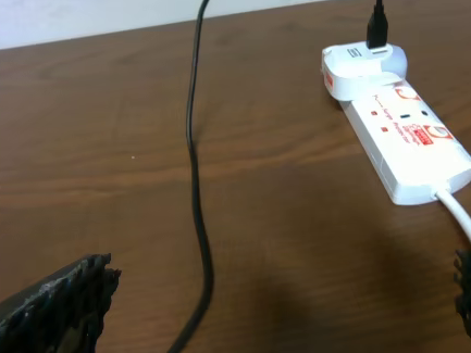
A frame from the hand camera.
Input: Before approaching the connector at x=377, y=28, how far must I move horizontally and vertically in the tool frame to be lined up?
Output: right by 84 millimeters / up by 46 millimeters
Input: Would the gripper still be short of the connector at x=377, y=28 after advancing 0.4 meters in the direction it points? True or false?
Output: false
